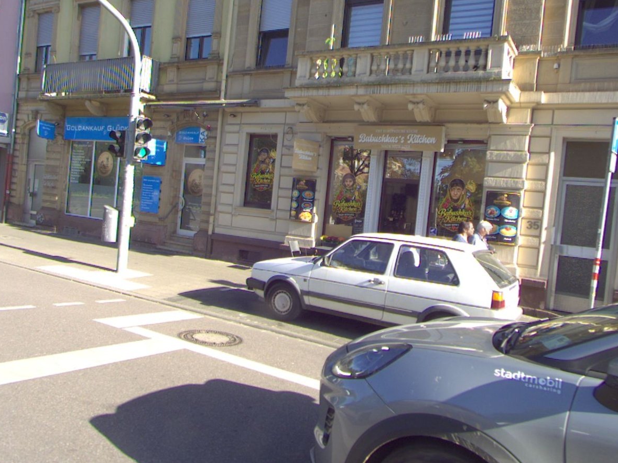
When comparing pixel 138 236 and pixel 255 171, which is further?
pixel 138 236

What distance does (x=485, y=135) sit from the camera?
10.3 m

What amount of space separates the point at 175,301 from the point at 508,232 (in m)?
6.27

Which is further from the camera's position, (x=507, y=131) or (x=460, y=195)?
(x=460, y=195)

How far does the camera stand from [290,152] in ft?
41.6

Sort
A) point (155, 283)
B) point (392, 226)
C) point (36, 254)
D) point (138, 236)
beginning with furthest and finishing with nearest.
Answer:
point (392, 226), point (138, 236), point (36, 254), point (155, 283)

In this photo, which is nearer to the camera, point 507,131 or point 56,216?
point 507,131

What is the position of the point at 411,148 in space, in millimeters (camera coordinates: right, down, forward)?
(2148, -1679, 10866)

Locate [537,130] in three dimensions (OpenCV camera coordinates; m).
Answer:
(4.36, -1.87, 9.90)

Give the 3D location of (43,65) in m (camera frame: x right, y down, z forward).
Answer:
(-9.63, -5.78, 18.69)

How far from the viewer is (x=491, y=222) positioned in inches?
396

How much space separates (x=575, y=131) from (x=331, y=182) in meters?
5.33

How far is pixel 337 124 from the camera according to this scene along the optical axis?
11.9 m

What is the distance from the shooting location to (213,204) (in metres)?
13.8

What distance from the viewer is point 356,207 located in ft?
39.6

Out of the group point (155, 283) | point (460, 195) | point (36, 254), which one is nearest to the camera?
point (155, 283)

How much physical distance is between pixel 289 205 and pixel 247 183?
5.15 feet

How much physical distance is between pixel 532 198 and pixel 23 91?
17119 mm

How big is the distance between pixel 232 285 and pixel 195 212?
5.14m

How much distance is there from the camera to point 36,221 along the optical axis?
17623 millimetres

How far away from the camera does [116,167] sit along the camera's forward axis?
62.0ft

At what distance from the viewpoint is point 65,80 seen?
16158 millimetres

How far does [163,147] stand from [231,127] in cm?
237
